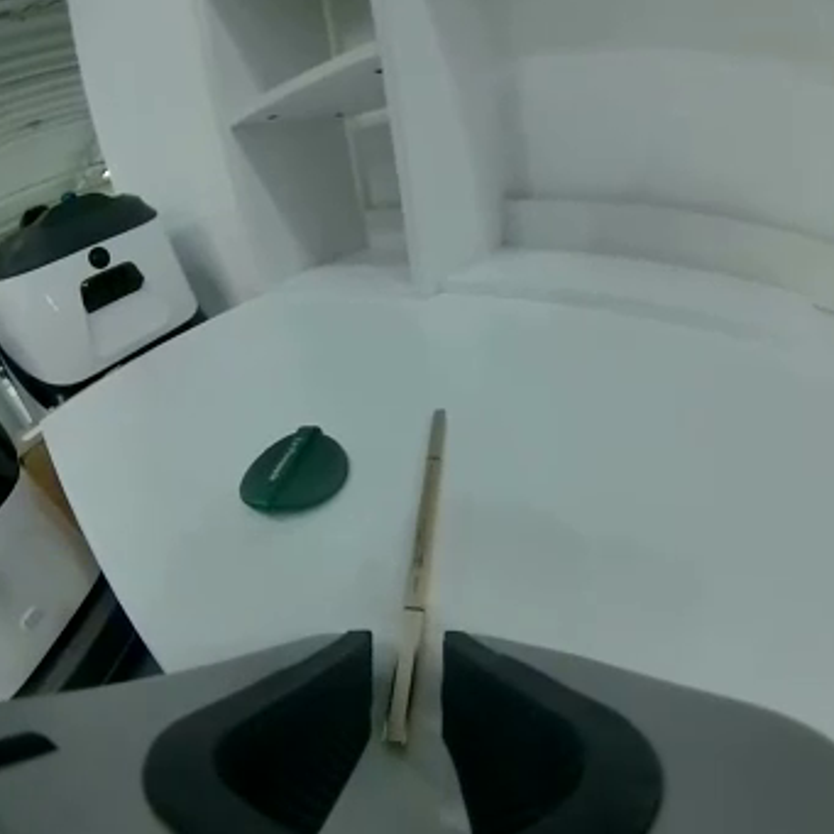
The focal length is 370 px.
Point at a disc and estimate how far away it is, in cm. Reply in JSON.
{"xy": [292, 473], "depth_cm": 17.0}
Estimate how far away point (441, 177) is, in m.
0.34
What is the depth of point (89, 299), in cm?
68.8
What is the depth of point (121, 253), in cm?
72.5
